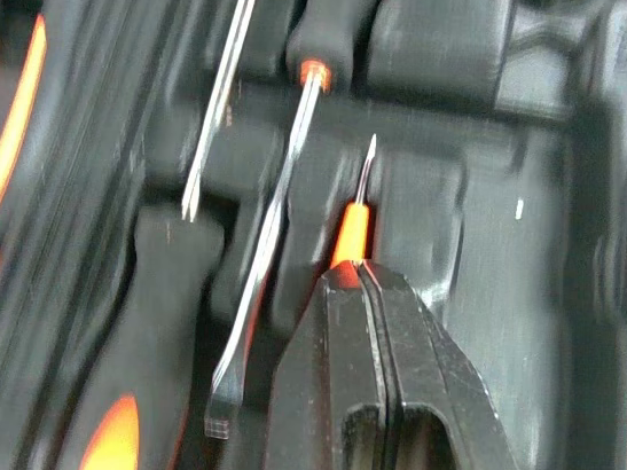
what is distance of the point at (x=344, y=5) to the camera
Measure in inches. 4.9 inches
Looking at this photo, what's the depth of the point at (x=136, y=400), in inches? 3.9 inches
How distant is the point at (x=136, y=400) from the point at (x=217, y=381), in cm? 1.8 centimeters
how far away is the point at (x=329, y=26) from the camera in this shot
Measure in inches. 4.8 inches
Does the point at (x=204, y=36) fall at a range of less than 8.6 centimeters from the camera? no
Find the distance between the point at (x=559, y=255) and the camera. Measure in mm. 115 millimeters
